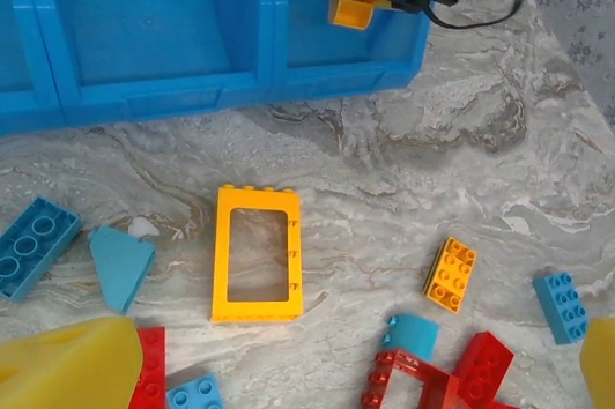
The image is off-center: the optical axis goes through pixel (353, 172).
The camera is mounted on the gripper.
What translation, in millimeters, carries the fingertip point onto the blue wedge? Express it along the camera axes: x right, y down, z forward.

[-157, 28, 208]

